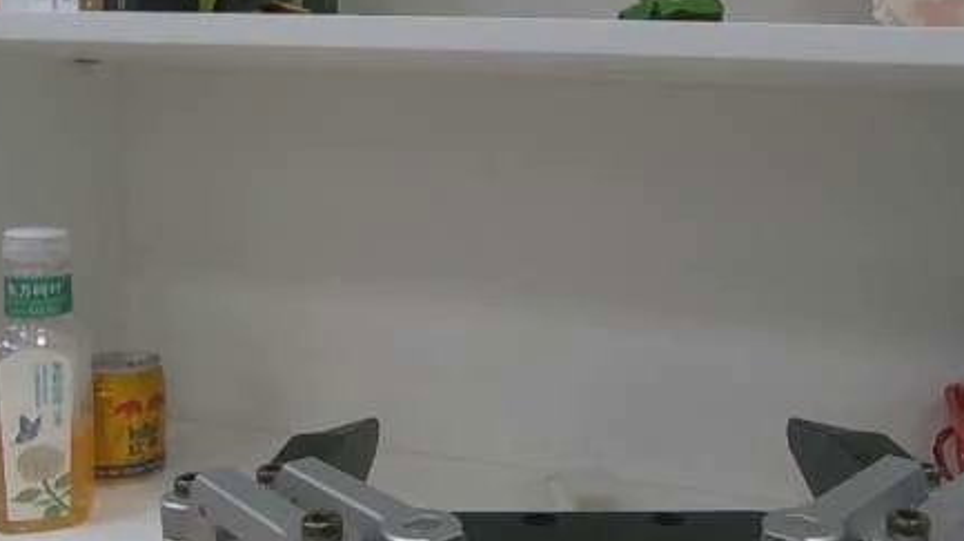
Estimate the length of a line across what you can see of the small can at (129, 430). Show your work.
Physical size: about 9.4 cm
Edges: (129, 355), (129, 477)
Size in the image = 477 - 355 = 122 px
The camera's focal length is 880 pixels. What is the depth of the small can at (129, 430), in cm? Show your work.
Distance = focal length * physical size / size in the image = 880 * 9.4 / 122 = 67.8 cm
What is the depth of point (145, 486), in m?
0.668
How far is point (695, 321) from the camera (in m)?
0.699
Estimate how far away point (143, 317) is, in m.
0.823
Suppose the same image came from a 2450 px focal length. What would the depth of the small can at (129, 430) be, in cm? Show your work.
Distance = focal length * physical size / size in the image = 2450 * 9.4 / 122 = 188.8 cm
